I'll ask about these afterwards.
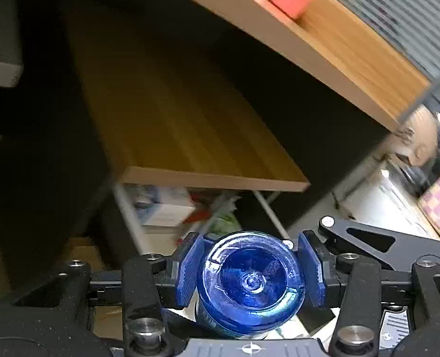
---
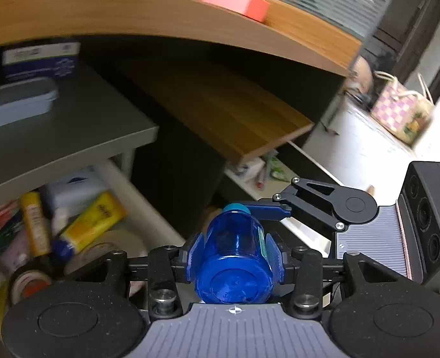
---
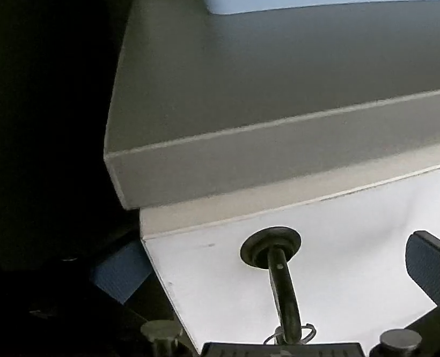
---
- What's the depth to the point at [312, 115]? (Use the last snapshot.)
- The camera is 122 mm from the point at [312, 115].
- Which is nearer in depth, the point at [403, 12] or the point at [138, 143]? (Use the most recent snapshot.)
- That's the point at [138, 143].
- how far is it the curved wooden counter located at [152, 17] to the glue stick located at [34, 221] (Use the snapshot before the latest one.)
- That's roughly 249 mm.
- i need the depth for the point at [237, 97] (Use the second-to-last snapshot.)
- Approximately 563 mm.
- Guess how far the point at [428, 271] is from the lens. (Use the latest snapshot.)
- I'd estimate 114 mm.
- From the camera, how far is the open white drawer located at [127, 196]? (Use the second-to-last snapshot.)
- Roughly 305 mm from the viewpoint.
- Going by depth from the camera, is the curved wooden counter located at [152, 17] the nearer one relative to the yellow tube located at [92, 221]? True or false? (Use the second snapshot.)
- True.
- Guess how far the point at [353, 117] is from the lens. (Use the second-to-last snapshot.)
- The point at [353, 117] sits about 789 mm away.
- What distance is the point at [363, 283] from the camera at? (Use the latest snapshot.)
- About 158 mm from the camera.
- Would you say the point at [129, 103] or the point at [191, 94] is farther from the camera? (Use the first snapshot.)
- My answer is the point at [191, 94].
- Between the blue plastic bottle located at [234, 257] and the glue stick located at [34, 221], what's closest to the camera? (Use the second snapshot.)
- The blue plastic bottle, it seems.
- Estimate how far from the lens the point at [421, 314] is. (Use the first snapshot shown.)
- The depth is 70 mm.
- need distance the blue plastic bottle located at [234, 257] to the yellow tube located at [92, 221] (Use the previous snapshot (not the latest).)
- 232 mm or so.
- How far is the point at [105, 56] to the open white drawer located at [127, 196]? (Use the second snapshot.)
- That's roughly 500 mm.
